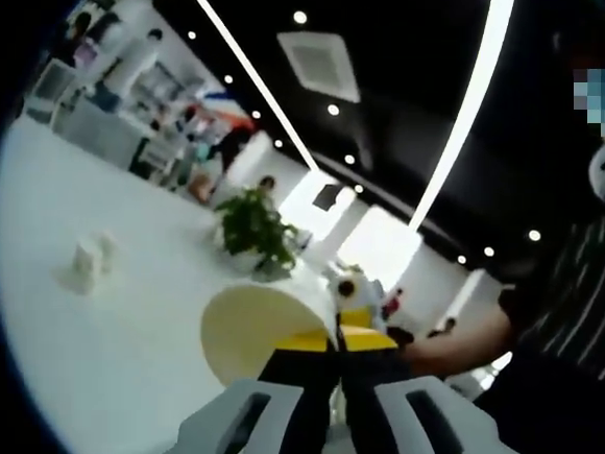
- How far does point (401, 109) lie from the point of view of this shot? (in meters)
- 2.368 m.
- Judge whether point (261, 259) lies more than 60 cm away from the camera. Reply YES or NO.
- YES.
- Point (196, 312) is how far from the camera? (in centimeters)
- 44.7 cm.
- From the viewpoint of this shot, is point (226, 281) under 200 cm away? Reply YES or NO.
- YES.
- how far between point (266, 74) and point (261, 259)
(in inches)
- 164.9 in.
